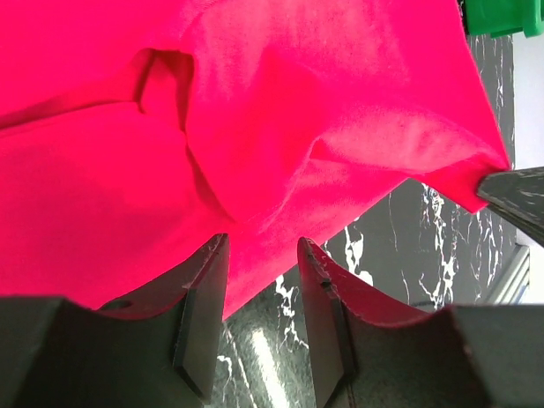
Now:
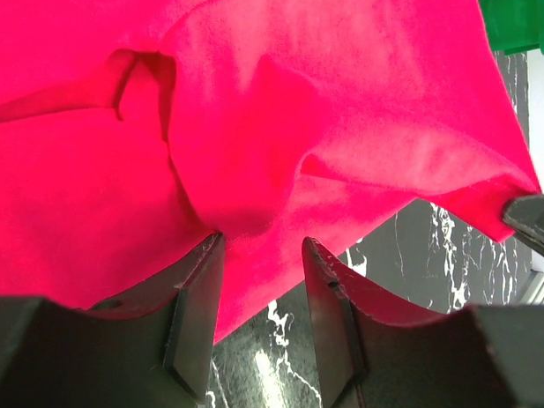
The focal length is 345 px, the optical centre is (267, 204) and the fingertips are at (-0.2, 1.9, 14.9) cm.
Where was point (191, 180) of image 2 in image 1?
[206, 166]
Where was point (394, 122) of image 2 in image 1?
[388, 108]
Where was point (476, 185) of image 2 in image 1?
[456, 164]
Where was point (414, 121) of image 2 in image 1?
[405, 107]
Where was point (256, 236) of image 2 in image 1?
[265, 217]
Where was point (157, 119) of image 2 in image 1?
[175, 111]
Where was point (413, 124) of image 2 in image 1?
[404, 110]
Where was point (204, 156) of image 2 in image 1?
[216, 144]
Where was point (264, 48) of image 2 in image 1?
[268, 42]
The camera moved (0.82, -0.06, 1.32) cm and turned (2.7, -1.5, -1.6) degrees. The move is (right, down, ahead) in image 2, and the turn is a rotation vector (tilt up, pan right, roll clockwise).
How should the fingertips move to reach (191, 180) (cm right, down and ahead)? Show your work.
Same point in image 1: (206, 166)
Lens distortion: small
Without the rotation = (206, 166) rotated by (-2.7, 1.5, 1.6) degrees = (216, 181)
Parallax in x = 216 - 191 = 25 px
Pixels from centre = 216 - 267 = -51 px
Depth = (focal length * move right - pixels from centre * move ahead) / parallax = (345 * 0.82 - (-51) * 1.32) / 25 = (282.9 - (-67.32)) / 25 = 350.22 / 25 = 14.0 cm
Right of the camera = (x - centre x) * depth / focal length = (191 - 267) * 14.0 / 345 = -3.1 cm
Down from the camera = (y - centre y) * depth / focal length = (180 - 204) * 14.0 / 345 = -1.0 cm
Offset = (right, down, depth) - fingertips = (-3.1, -1.0, 14.0) - (-0.2, 1.9, 14.9) = (-2.9, -2.9, -0.9) cm
Is that point where the fingertips would close? no
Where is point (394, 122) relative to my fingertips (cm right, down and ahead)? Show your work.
Same point in image 1: (388, 108)
Lens distortion: small
Without the rotation = (388, 108) rotated by (-2.7, 1.5, 1.6) degrees = (399, 128)
Parallax in y = 128 - 122 = 6 px, too small to triangulate
Estimated depth ~ 14.2 cm
Right of the camera = (x - centre x) * depth / focal length = (394 - 267) * 14.2 / 345 = 5.2 cm
Down from the camera = (y - centre y) * depth / focal length = (122 - 204) * 14.2 / 345 = -3.4 cm
Offset = (right, down, depth) - fingertips = (5.2, -3.4, 14.2) - (-0.2, 1.9, 14.9) = (5.4, -5.3, -0.7) cm
Is that point where the fingertips would close? no
